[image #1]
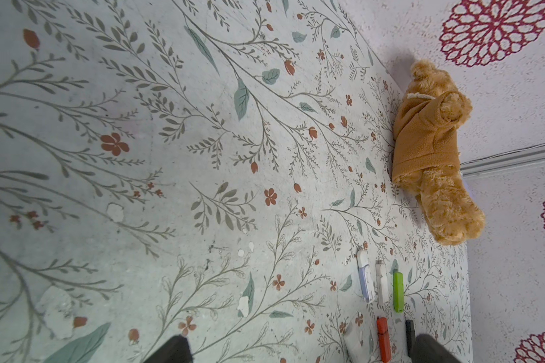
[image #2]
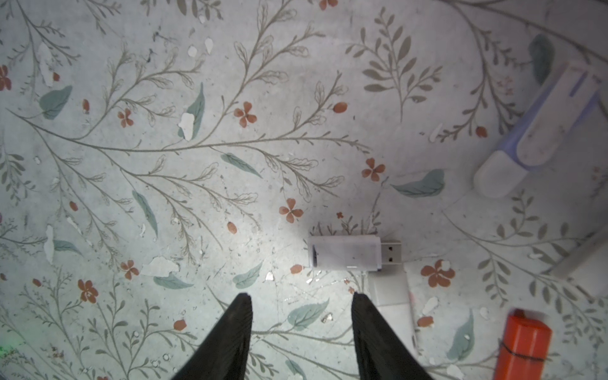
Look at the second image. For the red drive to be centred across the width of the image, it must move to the left.
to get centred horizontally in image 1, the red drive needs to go left.
